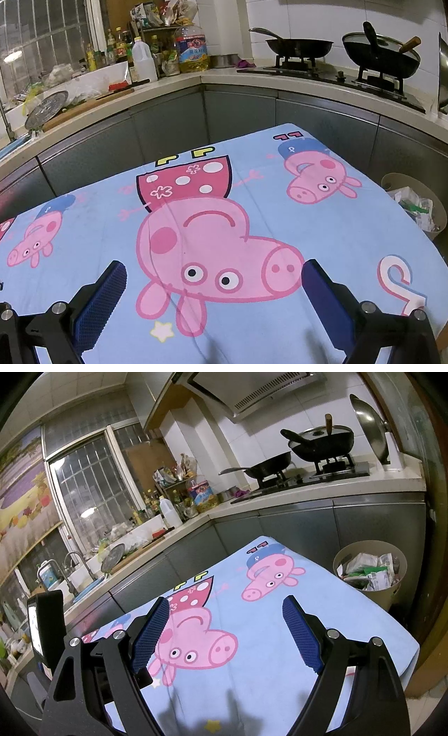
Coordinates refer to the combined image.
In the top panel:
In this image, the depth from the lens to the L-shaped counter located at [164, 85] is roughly 783 mm.
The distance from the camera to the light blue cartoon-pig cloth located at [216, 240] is 298 mm.
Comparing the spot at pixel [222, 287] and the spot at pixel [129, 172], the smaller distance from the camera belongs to the spot at pixel [222, 287].
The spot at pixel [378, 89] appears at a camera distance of 580 mm.
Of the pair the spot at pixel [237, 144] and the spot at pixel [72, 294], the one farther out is the spot at pixel [237, 144].
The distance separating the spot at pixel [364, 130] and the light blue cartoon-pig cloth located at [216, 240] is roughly 580 mm.
